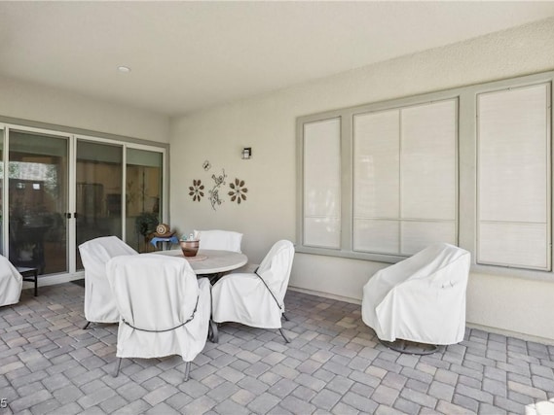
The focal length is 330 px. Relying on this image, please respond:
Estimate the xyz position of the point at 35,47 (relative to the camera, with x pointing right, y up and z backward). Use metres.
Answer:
(-2.55, 1.70, -3.36)

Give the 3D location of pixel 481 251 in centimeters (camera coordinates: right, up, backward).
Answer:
(203, -44, -335)

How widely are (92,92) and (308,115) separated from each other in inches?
128

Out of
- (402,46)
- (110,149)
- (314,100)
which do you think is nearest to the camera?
(402,46)

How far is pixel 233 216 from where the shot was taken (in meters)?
5.32

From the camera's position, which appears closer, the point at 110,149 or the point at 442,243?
the point at 442,243

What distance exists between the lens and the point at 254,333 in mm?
3148

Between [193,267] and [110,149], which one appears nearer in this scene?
[193,267]

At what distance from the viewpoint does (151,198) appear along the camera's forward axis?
20.0 ft

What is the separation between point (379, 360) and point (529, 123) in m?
2.53

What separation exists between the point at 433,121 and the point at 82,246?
3.82 meters

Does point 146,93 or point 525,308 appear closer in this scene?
point 525,308

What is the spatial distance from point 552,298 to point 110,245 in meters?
4.28

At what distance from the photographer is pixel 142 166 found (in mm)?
5954

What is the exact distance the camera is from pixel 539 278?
305cm

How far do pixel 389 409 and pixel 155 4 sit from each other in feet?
11.3

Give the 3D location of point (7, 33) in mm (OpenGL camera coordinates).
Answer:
(-2623, 1694, -3082)

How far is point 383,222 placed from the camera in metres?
3.90

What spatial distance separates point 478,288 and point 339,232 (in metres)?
1.57

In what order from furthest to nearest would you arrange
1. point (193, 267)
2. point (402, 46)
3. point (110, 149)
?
point (110, 149) → point (402, 46) → point (193, 267)

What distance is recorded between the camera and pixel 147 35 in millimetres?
3156

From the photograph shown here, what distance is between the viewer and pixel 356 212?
13.4 ft

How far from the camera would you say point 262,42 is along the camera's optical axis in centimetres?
333
